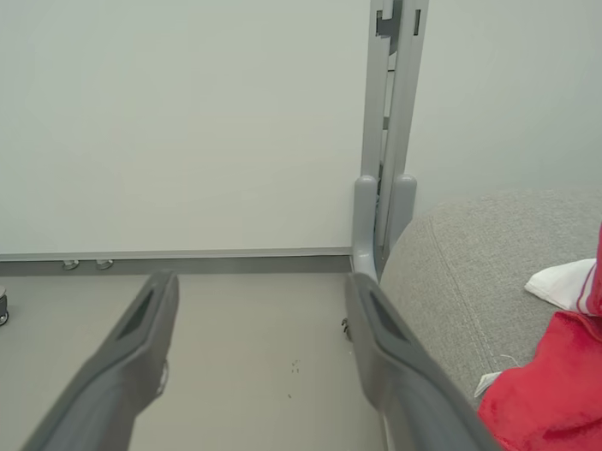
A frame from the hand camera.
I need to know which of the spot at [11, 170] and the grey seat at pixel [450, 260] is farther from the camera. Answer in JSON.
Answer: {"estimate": "spot at [11, 170]"}
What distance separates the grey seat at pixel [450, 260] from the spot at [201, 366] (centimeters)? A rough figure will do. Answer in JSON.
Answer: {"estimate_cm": 48}
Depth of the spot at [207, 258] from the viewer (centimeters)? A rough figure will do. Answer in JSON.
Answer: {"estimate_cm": 98}
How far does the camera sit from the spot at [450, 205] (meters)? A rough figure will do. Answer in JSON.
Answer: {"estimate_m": 0.50}
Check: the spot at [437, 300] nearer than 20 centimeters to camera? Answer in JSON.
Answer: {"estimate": false}
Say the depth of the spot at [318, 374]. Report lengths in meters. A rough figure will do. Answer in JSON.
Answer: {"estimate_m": 0.70}
